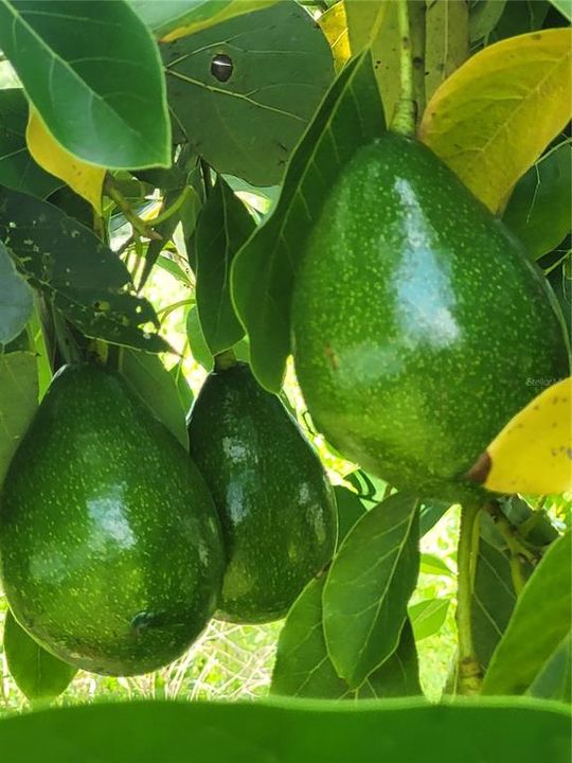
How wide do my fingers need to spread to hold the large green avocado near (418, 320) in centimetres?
10.1 cm
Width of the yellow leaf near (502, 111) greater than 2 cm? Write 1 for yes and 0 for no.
1
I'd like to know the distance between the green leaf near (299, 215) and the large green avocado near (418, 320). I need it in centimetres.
8.4 cm
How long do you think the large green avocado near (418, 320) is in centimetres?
14.4 cm
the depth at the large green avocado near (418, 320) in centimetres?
61.0 cm
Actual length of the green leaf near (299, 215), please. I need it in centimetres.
14.0 cm
